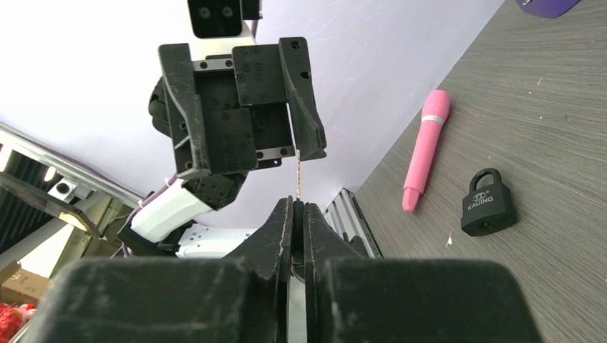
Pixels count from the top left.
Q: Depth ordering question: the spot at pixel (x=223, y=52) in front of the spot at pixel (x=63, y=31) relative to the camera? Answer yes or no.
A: Yes
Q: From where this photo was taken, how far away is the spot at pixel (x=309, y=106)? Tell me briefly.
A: Looks like 196mm.
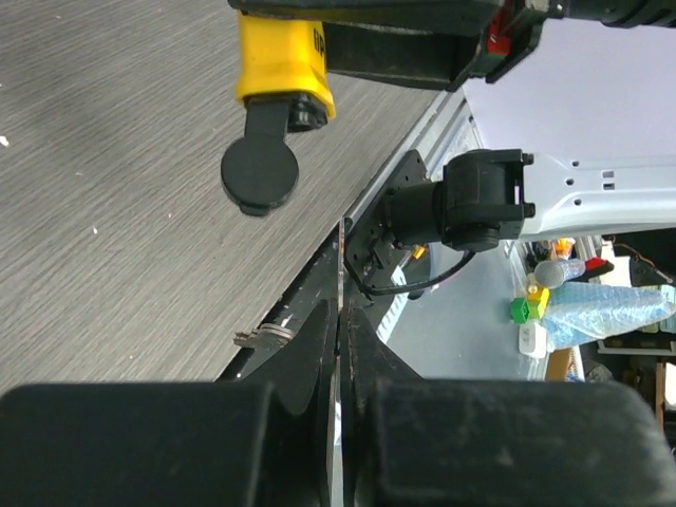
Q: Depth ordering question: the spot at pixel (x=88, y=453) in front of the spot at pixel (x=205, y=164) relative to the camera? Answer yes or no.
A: Yes
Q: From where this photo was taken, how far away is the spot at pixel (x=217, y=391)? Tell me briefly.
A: Looks like 34mm.
